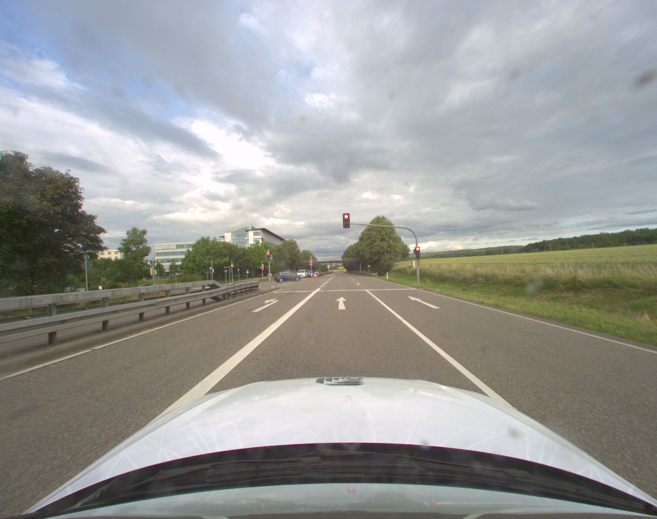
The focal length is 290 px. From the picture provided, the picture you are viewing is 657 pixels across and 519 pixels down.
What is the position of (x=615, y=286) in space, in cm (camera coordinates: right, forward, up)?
(1118, 1085, -102)

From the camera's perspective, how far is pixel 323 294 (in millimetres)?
17528

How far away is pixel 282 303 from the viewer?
1340 cm

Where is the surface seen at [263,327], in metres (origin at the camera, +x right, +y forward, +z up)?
(-1.71, 7.61, -1.79)

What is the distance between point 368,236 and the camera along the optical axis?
2518 inches

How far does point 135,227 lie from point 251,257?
2599cm

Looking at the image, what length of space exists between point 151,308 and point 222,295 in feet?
20.0

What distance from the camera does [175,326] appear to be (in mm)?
8396

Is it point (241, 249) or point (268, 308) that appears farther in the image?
point (241, 249)

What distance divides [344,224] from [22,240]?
21008mm

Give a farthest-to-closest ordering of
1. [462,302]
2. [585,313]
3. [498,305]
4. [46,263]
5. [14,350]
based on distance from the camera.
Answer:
[46,263]
[462,302]
[498,305]
[585,313]
[14,350]

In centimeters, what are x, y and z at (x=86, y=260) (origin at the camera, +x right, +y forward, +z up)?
(-1508, 1834, -8)

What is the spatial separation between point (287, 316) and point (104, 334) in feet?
15.6

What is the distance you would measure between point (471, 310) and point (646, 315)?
4.64 meters

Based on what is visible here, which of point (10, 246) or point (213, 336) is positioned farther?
point (10, 246)

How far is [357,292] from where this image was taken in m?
18.8

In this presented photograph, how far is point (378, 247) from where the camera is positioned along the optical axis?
61.7 metres

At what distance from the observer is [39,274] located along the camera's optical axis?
17933mm

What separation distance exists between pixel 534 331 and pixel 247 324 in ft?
23.9

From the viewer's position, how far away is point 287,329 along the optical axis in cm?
731

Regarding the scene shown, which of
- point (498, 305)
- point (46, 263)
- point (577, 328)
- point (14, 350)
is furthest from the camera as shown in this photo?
point (46, 263)

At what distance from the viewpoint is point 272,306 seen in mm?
12212

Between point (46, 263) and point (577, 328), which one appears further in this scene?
point (46, 263)
